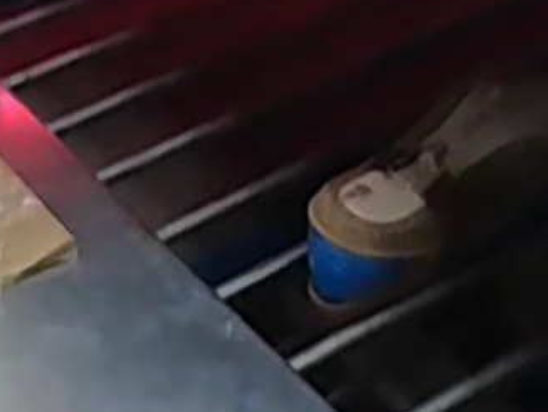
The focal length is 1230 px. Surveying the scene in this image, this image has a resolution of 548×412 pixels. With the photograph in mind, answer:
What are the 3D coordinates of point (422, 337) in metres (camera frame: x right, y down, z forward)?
(0.117, 0.104, 0.979)

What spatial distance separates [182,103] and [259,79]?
66 millimetres

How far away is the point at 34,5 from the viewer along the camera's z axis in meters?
0.931

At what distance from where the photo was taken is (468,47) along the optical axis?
37.59 inches

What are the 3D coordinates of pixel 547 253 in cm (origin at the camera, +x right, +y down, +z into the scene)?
(21.5, 3.8, 99.0)

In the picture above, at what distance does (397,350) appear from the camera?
97.5 cm

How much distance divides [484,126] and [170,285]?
207mm

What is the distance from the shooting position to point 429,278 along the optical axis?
2.201ft

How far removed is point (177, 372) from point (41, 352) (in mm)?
68

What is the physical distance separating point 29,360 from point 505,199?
27.4 centimetres

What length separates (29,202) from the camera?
662 millimetres

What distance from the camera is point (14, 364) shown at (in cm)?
58.3

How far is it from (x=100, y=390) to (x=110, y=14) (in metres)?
0.448

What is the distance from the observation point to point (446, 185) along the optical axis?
26.33 inches

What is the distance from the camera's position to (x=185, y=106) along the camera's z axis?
82.5 cm

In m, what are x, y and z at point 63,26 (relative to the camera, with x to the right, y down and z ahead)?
(-0.160, -0.136, 0.929)

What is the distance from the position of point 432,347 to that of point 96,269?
1.376ft

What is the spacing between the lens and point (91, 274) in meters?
0.631
